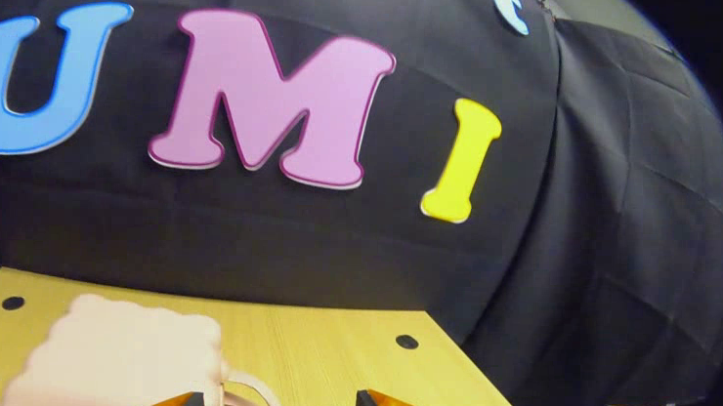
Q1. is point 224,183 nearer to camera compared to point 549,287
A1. Yep.

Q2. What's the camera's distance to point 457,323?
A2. About 869 mm.

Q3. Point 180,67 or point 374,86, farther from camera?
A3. Point 374,86.

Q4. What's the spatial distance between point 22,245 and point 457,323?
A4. About 1158 mm.

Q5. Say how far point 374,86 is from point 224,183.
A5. About 309 mm.

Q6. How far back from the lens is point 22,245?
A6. About 338 mm.

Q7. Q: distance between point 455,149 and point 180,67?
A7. About 511 mm.

